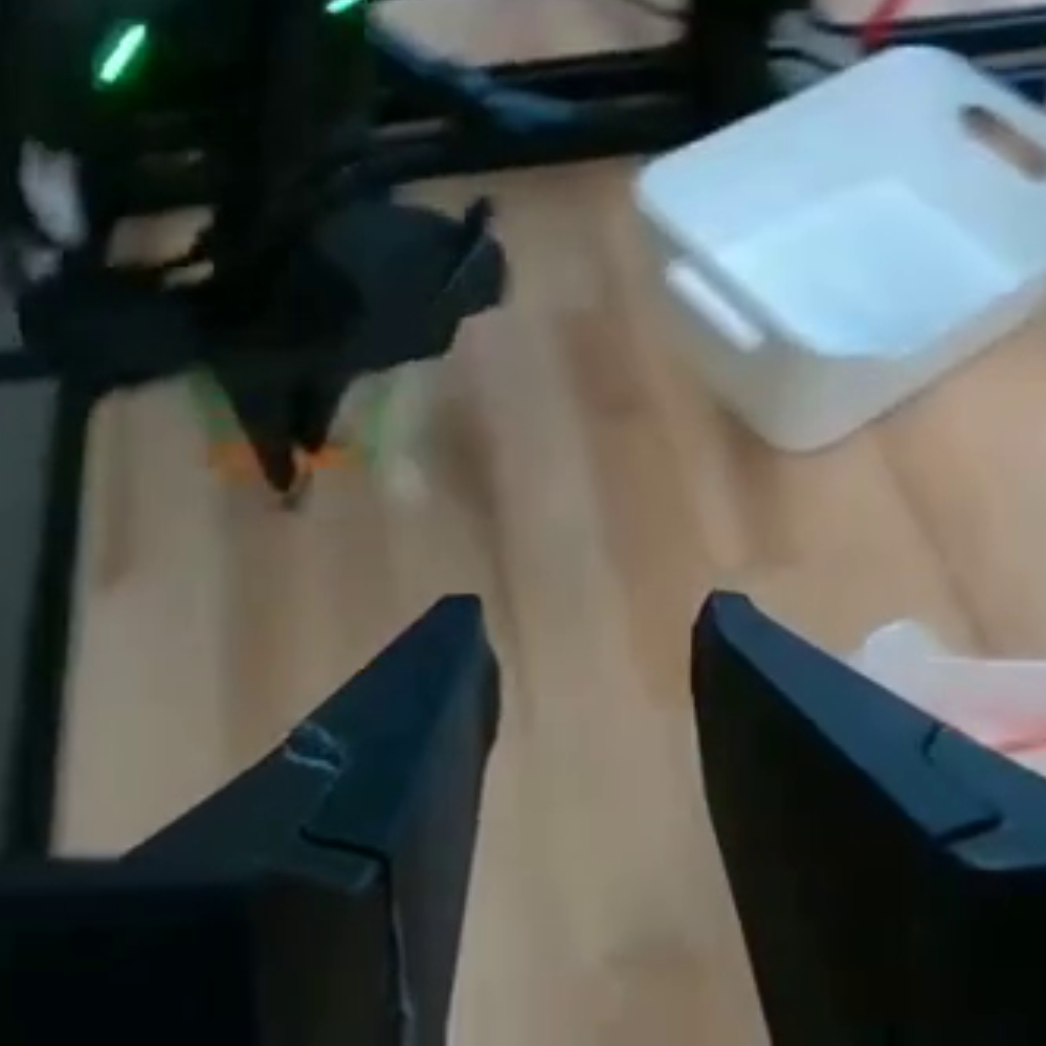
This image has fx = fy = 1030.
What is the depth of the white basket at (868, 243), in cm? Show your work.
Real size: about 20.9 cm
Edges: (682, 342), (1039, 112)
Size in the image = sqrt((1039 - 682)^2 + (342 - 112)^2) = 425 px
Depth = focal length * real size / size in the image = 1030 * 20.9 / 425 = 50.7 cm
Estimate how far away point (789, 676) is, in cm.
8.4
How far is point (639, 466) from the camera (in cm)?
47.4
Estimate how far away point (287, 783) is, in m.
0.066
